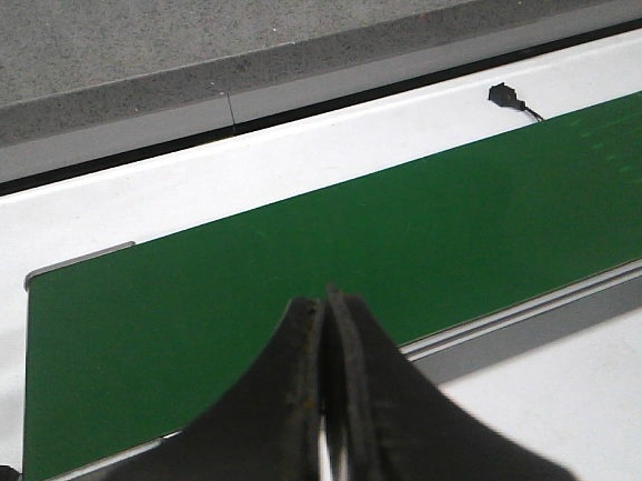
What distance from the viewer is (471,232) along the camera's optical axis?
38.5cm

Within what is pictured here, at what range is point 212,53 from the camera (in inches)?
20.28

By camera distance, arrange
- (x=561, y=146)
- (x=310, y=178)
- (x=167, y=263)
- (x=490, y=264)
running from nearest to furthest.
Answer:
(x=490, y=264), (x=167, y=263), (x=561, y=146), (x=310, y=178)

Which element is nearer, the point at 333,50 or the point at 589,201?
the point at 589,201

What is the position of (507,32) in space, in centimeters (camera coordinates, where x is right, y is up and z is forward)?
(21.0, 23.5, 60.6)

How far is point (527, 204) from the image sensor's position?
0.40 meters

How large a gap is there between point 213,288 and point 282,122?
27.8cm

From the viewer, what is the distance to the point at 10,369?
16.76 inches

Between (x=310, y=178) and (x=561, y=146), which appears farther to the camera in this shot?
(x=310, y=178)

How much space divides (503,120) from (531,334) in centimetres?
25.6

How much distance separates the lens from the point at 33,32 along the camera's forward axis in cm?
55.5

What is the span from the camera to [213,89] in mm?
533

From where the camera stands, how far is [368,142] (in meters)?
0.56

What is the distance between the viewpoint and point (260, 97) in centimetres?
56.4

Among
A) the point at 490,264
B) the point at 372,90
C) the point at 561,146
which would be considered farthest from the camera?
the point at 372,90

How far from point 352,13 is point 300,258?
0.30 metres

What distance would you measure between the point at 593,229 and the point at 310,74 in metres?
0.31

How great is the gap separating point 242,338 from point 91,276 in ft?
0.41

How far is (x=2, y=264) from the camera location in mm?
490

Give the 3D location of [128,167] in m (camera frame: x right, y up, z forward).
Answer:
(-0.199, 0.076, 0.562)

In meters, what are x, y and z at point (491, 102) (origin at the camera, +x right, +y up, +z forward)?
(0.186, 0.150, 0.587)

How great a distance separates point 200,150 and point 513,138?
1.027ft

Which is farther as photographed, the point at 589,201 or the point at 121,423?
the point at 589,201
